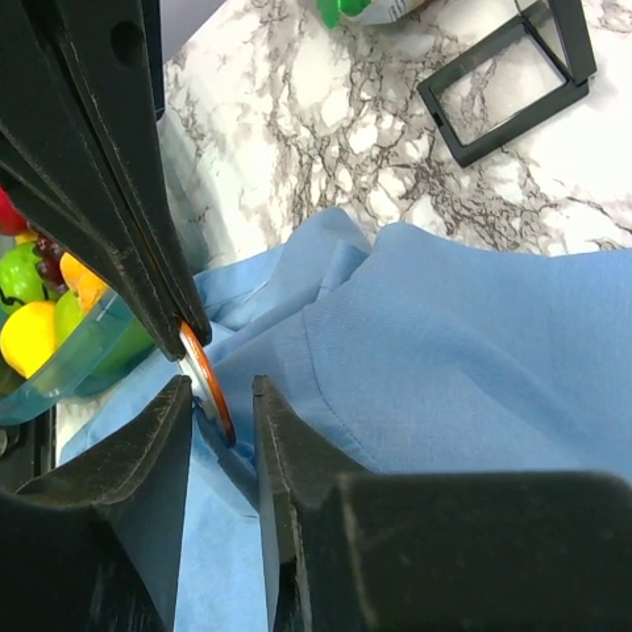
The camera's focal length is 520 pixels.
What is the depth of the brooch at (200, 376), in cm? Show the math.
Physical size ≈ 3.4 cm
Opposite edges: (179, 332), (232, 443)
Size in pixels = √((232 - 179)² + (443 - 332)²) = 123 px
Distance from the camera = focal length · physical size / size in pixels = 520 · 3.4 / 123 = 14.4 cm
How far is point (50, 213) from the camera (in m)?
0.157
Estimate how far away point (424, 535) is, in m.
0.032
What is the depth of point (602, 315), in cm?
22.1
